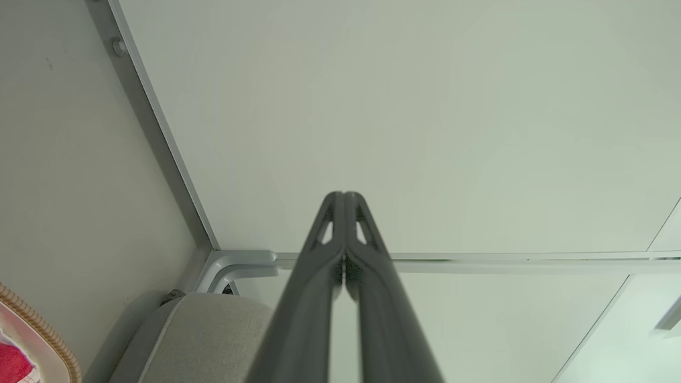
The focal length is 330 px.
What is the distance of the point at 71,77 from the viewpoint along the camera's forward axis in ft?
1.690

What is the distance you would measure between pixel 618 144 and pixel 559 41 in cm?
25.3

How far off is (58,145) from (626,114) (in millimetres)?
970

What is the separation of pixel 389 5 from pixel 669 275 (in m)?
0.975

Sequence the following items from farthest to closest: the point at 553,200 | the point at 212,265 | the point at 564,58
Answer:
the point at 212,265 > the point at 553,200 > the point at 564,58

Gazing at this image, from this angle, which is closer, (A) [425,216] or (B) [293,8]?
(B) [293,8]

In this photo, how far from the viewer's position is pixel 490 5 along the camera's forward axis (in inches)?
21.07

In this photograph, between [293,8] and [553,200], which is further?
[553,200]

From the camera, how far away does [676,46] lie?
524 mm

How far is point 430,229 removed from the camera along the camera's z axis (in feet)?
2.681

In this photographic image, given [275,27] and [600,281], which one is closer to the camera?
[275,27]

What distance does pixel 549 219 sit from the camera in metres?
0.760

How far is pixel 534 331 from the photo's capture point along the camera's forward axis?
100.4 centimetres

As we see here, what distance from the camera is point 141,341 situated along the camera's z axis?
0.598m

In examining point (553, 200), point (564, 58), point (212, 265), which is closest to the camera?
point (564, 58)

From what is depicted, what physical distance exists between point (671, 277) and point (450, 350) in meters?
0.648

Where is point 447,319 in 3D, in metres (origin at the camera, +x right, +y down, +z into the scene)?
(0.334, 0.400, 1.007)

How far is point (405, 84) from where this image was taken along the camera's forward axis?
62.6 centimetres

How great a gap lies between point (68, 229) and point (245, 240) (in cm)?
45.2

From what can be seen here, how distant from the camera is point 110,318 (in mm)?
572

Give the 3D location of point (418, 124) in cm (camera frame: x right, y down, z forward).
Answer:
(15.7, -13.4, 66.8)

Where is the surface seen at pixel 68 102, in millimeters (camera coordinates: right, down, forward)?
(-434, -142, 510)

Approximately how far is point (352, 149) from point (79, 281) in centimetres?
55.2
